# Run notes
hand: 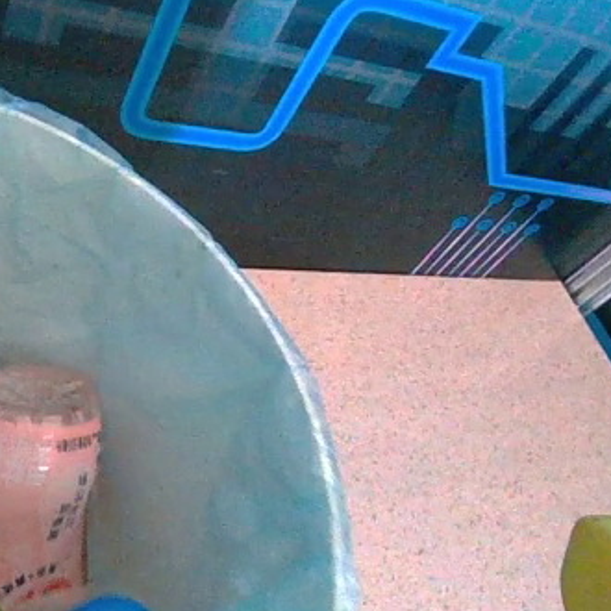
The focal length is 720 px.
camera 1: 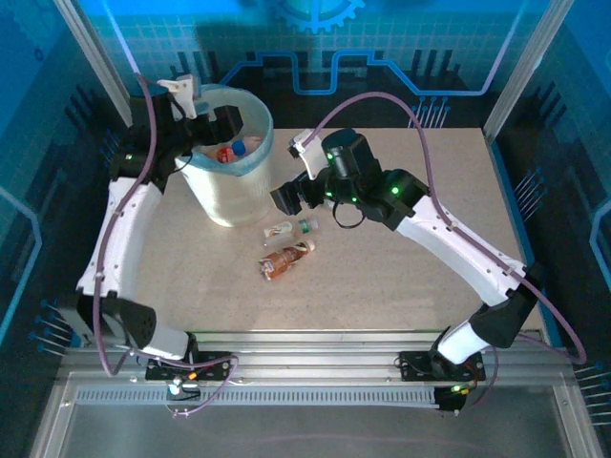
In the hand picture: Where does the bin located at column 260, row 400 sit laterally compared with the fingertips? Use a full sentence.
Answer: Laterally, the bin located at column 260, row 400 lies away from the gripper tips by 0.9 centimeters right.
